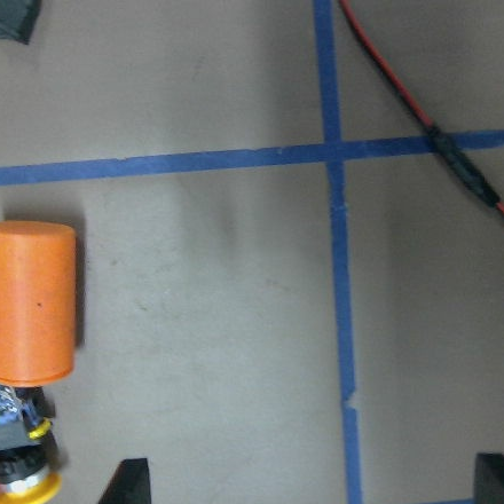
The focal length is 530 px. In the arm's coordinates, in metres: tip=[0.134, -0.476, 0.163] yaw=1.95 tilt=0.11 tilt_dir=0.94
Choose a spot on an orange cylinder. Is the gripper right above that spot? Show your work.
Orange cylinder: pixel (28, 257)
Where the gripper would land: (272, 316)
Gap right in the picture ~ -0.123 m
Gap up in the picture ~ 0.048 m
Picture right, in the arm's axes = (cos(yaw), sin(yaw)) = (cos(1.95), sin(1.95)) = (-0.370, 0.929)
Picture up, in the arm's axes = (-sin(yaw), cos(yaw)) = (-0.929, -0.370)
Move = gap right * picture right + gap up * picture up = -0.123 * (-0.370, 0.929) + 0.048 * (-0.929, -0.370) = (0.001, -0.132) m
New position = tip + move = (0.134, -0.476) + (0.001, -0.132) = (0.135, -0.608) m
Length of the move = sqrt(0.001**2 + (-0.132)**2) = 0.132 m
Lined up (within 0.02 m)? 0.132 >= 0.02, so no
